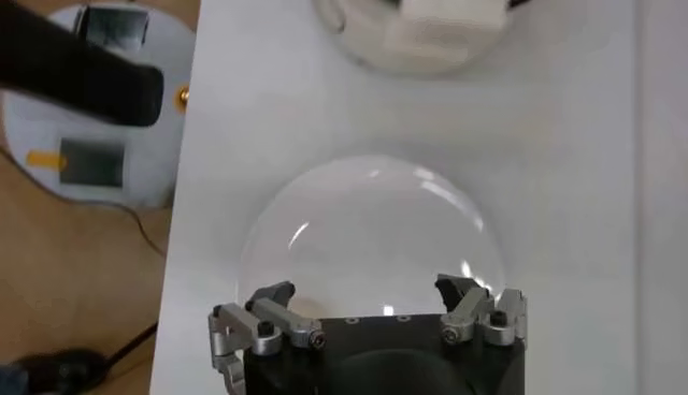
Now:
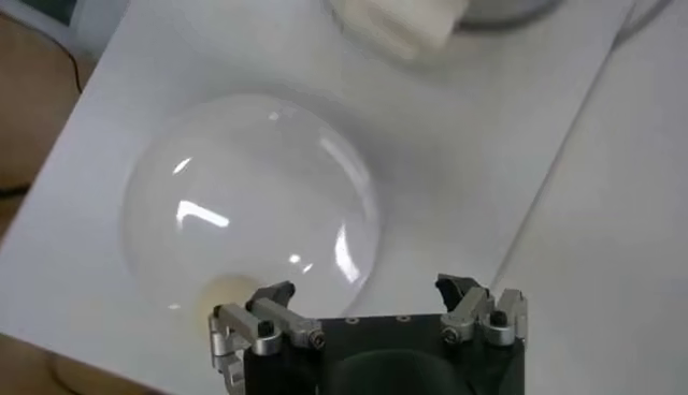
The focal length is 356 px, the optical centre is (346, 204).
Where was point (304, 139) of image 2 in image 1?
[385, 188]
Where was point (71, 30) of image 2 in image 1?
[125, 189]
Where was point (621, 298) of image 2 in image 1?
out of view
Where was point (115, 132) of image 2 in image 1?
[213, 258]
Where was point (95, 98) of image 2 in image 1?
[185, 235]
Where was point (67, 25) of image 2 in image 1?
[120, 187]
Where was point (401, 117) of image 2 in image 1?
[465, 126]
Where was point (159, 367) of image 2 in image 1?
out of view
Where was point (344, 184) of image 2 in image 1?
[441, 214]
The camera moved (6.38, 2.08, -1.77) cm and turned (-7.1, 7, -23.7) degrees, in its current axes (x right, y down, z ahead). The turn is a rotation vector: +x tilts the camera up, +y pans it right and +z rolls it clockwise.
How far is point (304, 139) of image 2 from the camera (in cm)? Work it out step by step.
In image 1: (385, 188)
Lens distortion: small
Without the rotation = (385, 188) rotated by (7.1, -7, 23.7) degrees = (355, 153)
Shift in x = 355 - 304 = 51 px
Pixels from centre = 355 - 346 = 9 px
Depth = (focal length * move right - pixels from centre * move ahead) / shift = (356 * 6.38 - 9 * (-1.77)) / 51 = (2271.28 - (-15.93)) / 51 = 2287.21 / 51 = 44.8 cm
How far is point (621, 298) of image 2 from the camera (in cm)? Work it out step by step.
In image 1: out of view, so can't triangulate
Depth by eye ≈ 56.8 cm
